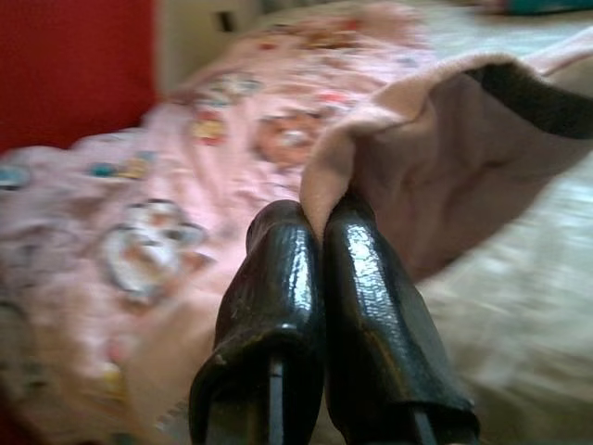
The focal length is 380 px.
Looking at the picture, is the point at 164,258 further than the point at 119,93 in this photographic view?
No

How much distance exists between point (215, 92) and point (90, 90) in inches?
11.83

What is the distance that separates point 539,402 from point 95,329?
20.09 inches

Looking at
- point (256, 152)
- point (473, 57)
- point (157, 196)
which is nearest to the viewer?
point (473, 57)

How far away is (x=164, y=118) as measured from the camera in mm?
881

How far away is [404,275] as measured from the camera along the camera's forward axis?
0.064 metres

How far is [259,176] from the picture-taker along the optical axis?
24.82 inches

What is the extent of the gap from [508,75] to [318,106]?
2.532ft

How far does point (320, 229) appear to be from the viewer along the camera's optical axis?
7.2cm

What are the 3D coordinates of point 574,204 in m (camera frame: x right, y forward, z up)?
(0.397, 0.515, 0.020)

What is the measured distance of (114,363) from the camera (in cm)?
45.5

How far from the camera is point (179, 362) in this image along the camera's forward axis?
0.406 meters

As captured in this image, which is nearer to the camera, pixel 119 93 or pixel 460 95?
pixel 460 95

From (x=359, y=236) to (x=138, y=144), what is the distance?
2.631ft

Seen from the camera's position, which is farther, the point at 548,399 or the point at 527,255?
the point at 527,255

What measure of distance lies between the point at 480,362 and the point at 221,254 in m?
0.318

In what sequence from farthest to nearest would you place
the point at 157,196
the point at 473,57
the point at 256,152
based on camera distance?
the point at 256,152 → the point at 157,196 → the point at 473,57

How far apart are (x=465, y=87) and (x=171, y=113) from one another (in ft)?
2.960

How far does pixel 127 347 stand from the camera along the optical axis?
463 mm

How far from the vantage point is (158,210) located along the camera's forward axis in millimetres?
612

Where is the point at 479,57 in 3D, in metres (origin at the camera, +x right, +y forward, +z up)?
(0.048, 0.095, 0.042)

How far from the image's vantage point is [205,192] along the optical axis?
64.3 cm

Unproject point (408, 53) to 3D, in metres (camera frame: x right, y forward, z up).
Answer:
(0.302, 0.963, 0.433)
